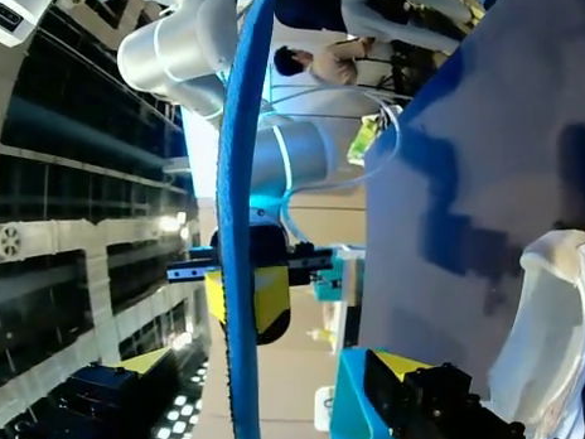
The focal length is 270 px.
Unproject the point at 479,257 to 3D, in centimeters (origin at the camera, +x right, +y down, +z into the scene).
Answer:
(28.6, 4.8, 33.0)

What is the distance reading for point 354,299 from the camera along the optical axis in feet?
5.732

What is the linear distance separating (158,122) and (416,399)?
8155 mm

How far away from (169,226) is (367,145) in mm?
7054

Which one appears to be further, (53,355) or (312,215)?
(53,355)

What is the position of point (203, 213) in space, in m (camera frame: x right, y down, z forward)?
(-0.802, -0.062, 2.331)

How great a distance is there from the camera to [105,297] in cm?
456.1

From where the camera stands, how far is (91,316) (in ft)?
13.272

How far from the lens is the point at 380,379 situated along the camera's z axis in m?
0.084

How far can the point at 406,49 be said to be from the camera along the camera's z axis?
1627mm

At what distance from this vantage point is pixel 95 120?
4290mm

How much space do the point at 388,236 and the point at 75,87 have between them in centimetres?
610.4

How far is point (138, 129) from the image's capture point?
5.781 m

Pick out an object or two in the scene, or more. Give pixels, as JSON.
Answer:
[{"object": "shoe", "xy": [557, 323]}]

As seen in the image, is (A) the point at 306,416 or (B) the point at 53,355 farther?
(B) the point at 53,355

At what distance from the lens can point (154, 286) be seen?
6.360 meters

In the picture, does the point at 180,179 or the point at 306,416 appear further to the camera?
the point at 180,179

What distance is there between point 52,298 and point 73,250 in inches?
41.92
